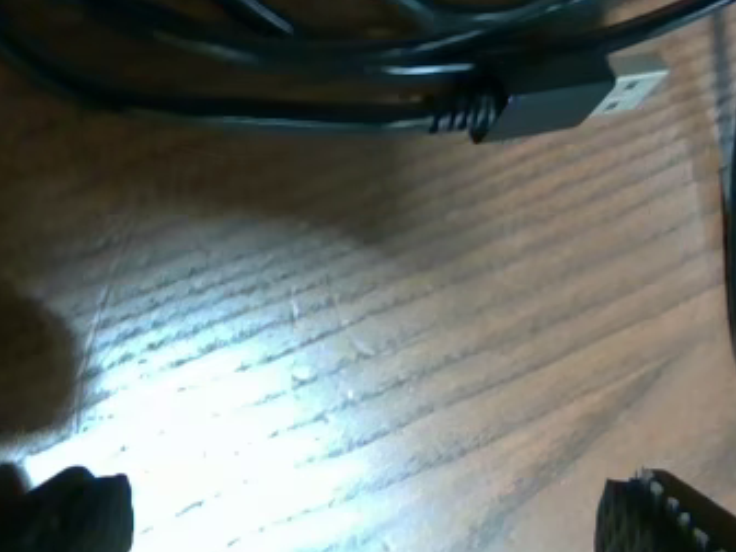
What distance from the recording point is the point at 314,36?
10.3 cm

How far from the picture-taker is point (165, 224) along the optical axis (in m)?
0.105

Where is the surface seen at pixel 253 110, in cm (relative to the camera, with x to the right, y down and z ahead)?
(-1.7, -2.4, 10.3)

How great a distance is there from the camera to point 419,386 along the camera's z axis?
13.6 cm

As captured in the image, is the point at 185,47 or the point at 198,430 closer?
the point at 185,47

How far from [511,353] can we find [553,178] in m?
0.036

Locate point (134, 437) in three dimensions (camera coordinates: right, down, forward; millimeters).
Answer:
(-37, 26, 114)

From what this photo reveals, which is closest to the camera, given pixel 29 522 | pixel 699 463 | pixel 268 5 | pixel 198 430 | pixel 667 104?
pixel 29 522

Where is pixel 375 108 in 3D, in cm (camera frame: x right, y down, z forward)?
(0.1, -2.6, 11.1)

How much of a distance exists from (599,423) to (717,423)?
0.042 metres

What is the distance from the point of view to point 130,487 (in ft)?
0.378

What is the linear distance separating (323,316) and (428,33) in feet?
0.161

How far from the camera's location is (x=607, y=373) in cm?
15.7

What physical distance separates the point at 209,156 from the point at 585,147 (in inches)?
2.83

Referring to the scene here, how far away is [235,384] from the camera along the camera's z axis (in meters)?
0.119

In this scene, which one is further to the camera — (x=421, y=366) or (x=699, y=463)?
(x=699, y=463)

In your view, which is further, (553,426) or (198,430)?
(553,426)

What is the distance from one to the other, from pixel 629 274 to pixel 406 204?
5.8 centimetres

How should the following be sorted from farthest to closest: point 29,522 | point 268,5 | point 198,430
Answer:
point 198,430 → point 268,5 → point 29,522

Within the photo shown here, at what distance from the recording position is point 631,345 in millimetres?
158

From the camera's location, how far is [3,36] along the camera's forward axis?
0.286ft

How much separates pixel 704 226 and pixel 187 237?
11.2 centimetres

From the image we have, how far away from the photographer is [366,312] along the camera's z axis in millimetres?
125
